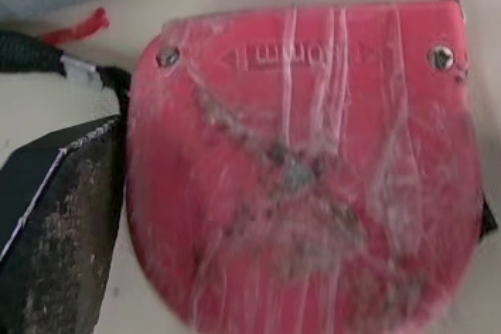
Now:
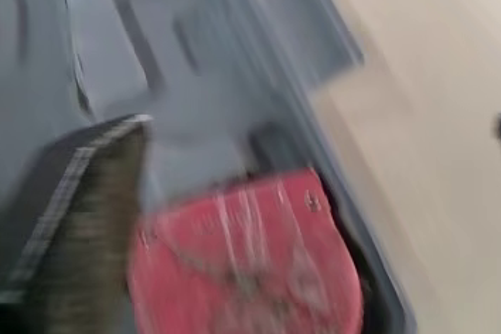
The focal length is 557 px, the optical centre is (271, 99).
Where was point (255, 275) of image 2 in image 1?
moved
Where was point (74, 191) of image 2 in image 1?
on the gripper
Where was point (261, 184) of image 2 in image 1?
moved
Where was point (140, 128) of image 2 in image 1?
on the gripper
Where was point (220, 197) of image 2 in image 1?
moved
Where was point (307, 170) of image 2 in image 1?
moved
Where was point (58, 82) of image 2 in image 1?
out of view
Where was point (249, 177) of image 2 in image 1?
moved
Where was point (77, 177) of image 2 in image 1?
on the gripper
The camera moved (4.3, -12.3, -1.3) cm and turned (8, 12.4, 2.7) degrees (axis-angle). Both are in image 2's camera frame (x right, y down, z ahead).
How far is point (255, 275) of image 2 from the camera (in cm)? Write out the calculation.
Match in image 1: it moved, so can't triangulate
Depth ≈ 14.7 cm
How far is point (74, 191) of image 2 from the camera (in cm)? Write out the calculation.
Match in image 1: it moves with the camera, so can't triangulate
Depth ≈ 6.7 cm
